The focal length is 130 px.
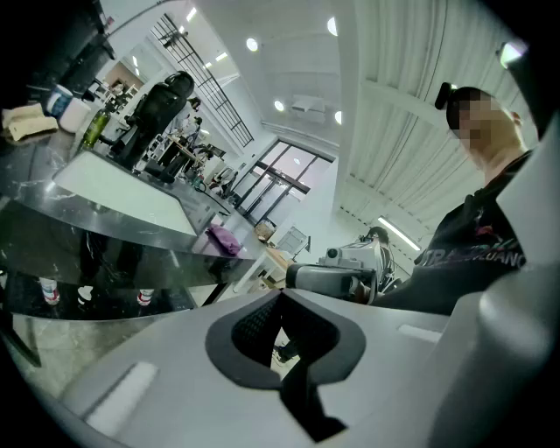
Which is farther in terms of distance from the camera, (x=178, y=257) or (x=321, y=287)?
(x=178, y=257)

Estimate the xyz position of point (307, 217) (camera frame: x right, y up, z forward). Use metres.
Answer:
(0.949, 0.242, 4.338)

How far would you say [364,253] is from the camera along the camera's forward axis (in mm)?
175

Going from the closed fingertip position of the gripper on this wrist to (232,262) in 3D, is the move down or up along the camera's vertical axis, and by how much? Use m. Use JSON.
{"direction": "down", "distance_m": 0.090}

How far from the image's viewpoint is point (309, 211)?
4364 millimetres

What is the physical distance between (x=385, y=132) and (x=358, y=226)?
122.24 inches

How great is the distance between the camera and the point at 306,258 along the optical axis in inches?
160.67

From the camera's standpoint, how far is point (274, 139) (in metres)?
5.891

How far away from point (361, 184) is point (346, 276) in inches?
117.91

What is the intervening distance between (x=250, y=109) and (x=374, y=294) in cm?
744.3

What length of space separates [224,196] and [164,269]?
591.5 centimetres

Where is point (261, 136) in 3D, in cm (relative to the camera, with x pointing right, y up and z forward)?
(-92.1, 453.5, 605.8)

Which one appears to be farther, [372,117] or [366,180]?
[366,180]

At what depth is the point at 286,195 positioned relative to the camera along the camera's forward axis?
5.255m

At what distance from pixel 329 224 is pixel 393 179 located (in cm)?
248.4

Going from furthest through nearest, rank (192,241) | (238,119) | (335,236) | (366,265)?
(238,119)
(335,236)
(192,241)
(366,265)

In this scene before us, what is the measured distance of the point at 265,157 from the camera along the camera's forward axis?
5.973 meters

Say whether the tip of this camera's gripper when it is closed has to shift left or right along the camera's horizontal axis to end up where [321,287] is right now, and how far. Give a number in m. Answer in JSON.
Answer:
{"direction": "right", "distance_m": 0.036}

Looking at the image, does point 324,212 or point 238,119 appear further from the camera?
point 238,119

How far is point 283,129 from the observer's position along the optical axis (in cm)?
534.0

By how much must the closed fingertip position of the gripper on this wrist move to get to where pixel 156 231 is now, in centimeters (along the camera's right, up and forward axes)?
(-30.1, 3.7, 13.9)

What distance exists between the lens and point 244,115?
499.6cm

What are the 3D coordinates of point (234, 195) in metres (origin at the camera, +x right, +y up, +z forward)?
(-2.108, 1.369, 5.943)

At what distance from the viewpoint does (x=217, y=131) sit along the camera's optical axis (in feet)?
15.310

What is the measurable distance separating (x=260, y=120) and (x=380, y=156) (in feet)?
20.941

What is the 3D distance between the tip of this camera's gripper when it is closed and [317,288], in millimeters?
35

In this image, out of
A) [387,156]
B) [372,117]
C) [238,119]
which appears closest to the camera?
[372,117]
